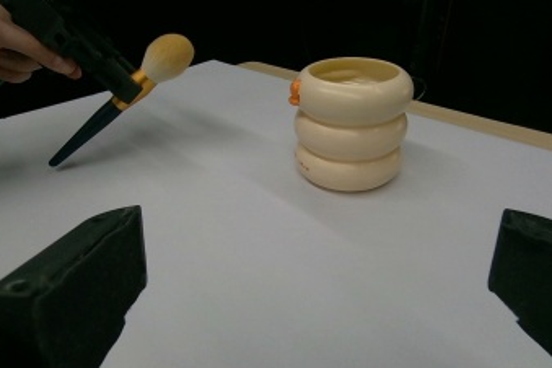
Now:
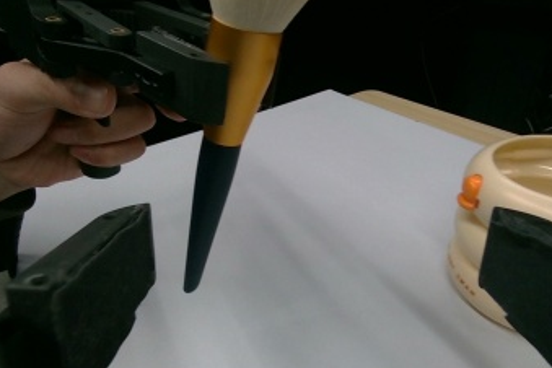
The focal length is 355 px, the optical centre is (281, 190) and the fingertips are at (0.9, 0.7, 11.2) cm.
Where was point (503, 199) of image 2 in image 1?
[317, 92]
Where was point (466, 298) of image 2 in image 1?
[305, 176]
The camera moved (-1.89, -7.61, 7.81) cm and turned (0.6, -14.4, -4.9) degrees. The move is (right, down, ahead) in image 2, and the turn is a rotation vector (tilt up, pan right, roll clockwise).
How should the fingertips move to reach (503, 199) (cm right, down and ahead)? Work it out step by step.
Same point in image 1: (317, 92)
Lens distortion: small
Corrected for the turn = (317, 92) rotated by (-0.6, 14.4, 4.9) degrees = (420, 98)
Shift in y = 98 − 199 = -101 px
Pixels from centre = 98 − 190 = -92 px
Depth = (focal length × move down − pixels from centre × move ahead) / shift = (355 × (-7.61) − (-92) × 7.81) / (-101) = (-2701.55 − (-718.52)) / (-101) = -1983.03 / (-101) = 19.6 cm
Right of the camera = (x − centre x) × depth / focal length = (503 − 281) × 19.6 / 355 = 12.3 cm
Down from the camera = (y − centre y) × depth / focal length = (199 − 190) × 19.6 / 355 = 0.5 cm
Offset = (right, down, depth) − fingertips = (12.3, 0.5, 19.6) − (0.9, 0.7, 11.2) = (11.4, -0.2, 8.4) cm
If I closed now, would that point be between the fingertips? no
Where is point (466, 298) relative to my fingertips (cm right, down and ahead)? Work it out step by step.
Same point in image 1: (305, 176)
Lens distortion: small
Corrected for the turn = (305, 176) rotated by (-0.6, 14.4, 4.9) degrees = (399, 185)
Shift in y = 185 − 298 = -113 px
Pixels from centre = 185 − 190 = -5 px
Depth = (focal length × move down − pixels from centre × move ahead) / shift = (355 × (-7.61) − (-5) × 7.81) / (-113) = (-2701.55 − (-39.05)) / (-113) = -2662.5 / (-113) = 23.6 cm
Right of the camera ≈ 12.5 cm
Down from the camera ≈ 7.3 cm
Offset = (right, down, depth) − fingertips = (12.5, 7.3, 23.6) − (0.9, 0.7, 11.2) = (11.6, 6.6, 12.4) cm
If I closed now, would that point be between the fingertips? no
